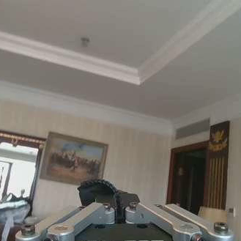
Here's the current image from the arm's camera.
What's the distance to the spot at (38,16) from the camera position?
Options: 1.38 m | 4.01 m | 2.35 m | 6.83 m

2.35 m

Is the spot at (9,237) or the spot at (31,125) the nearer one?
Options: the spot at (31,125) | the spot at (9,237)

the spot at (9,237)

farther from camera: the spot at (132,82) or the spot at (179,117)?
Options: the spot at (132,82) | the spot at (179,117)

the spot at (179,117)

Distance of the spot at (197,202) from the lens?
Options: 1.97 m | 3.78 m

3.78 m

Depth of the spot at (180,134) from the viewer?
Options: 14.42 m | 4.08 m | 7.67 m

4.08 m

